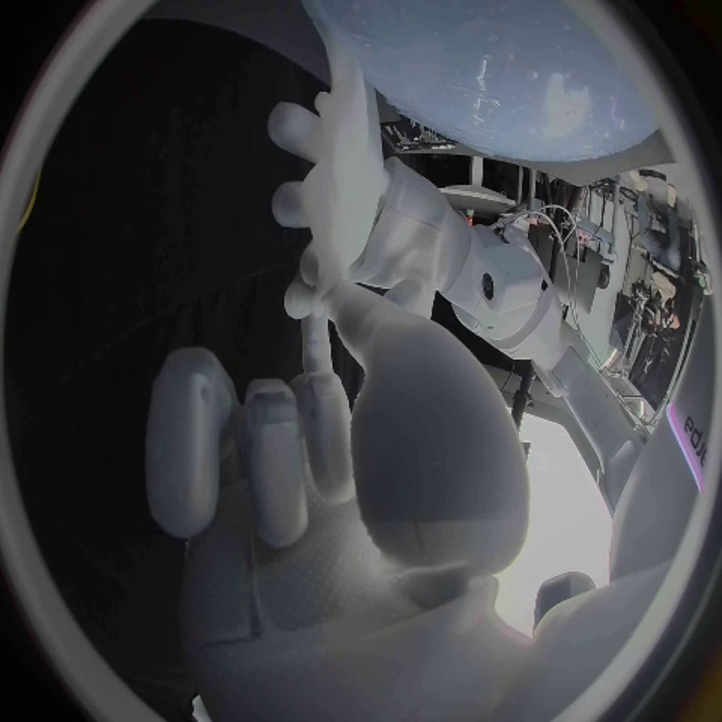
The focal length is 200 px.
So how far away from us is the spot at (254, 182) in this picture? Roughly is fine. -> 43 centimeters
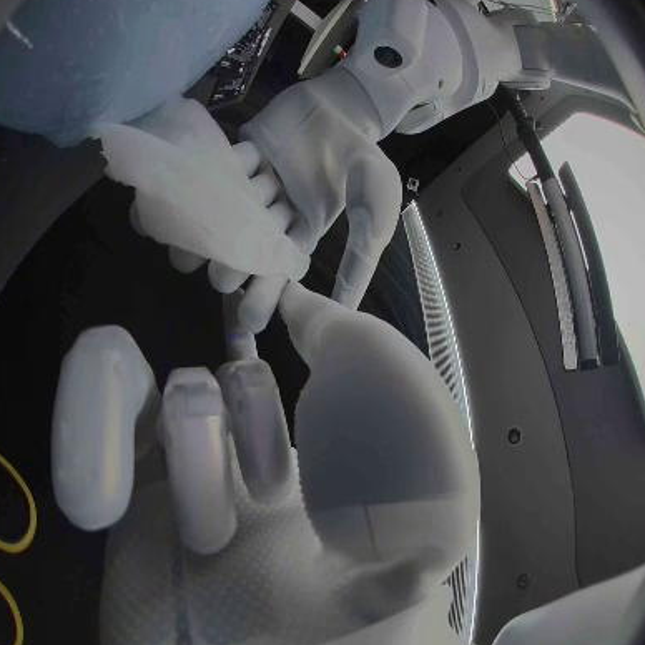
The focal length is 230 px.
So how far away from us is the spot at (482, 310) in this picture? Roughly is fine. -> 144 centimeters
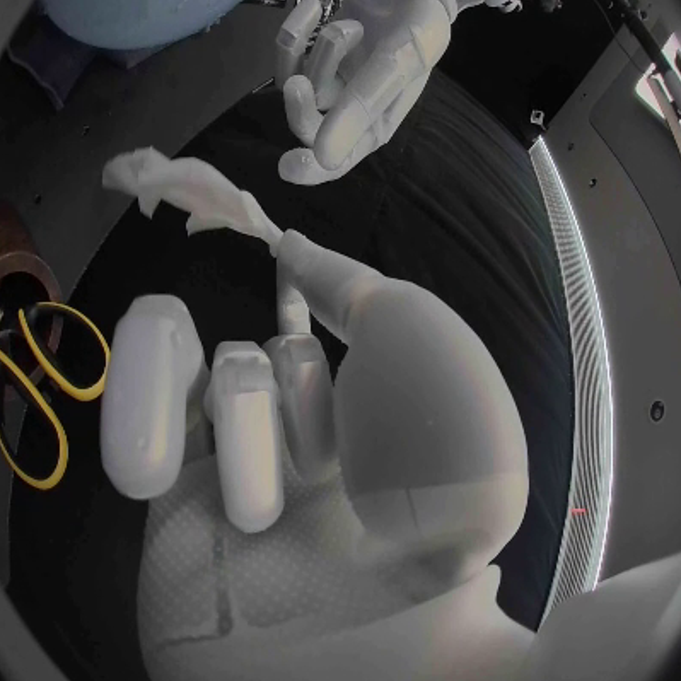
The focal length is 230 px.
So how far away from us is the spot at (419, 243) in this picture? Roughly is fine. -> 73 centimeters
